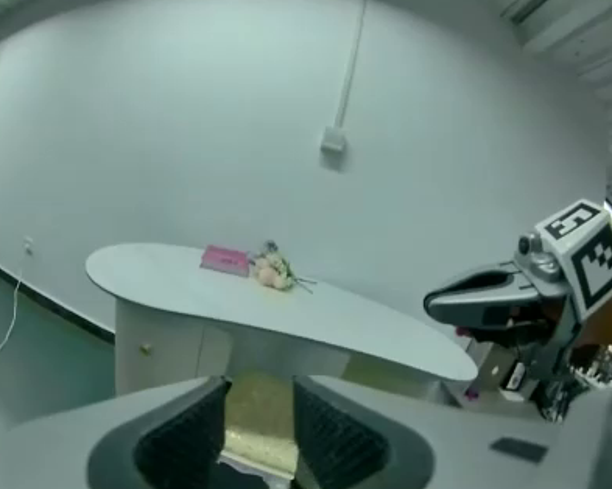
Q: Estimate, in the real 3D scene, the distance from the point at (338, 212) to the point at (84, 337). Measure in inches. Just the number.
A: 61.0
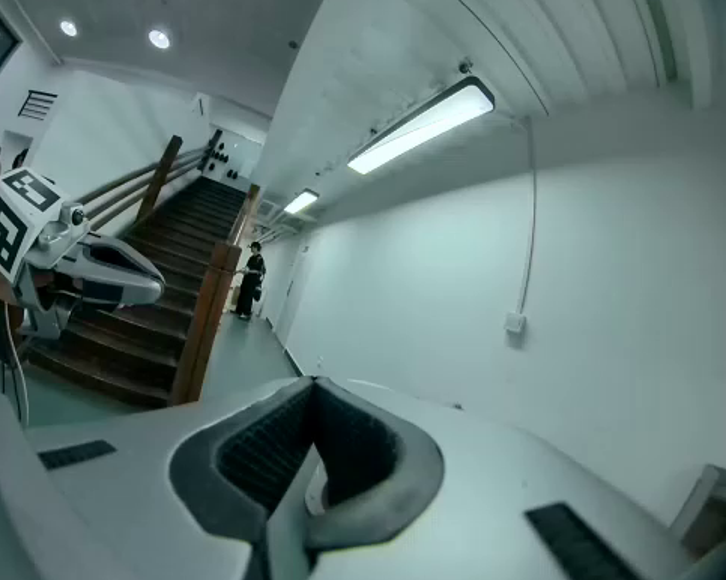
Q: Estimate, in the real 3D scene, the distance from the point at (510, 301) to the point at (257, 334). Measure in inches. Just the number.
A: 139.0
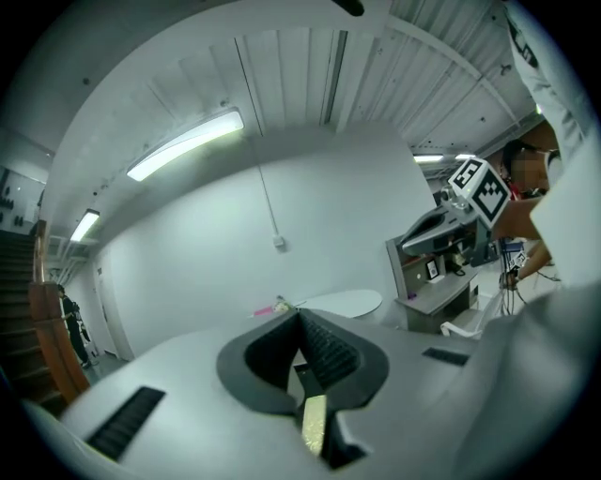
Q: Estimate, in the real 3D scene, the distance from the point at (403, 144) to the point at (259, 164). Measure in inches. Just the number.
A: 75.7
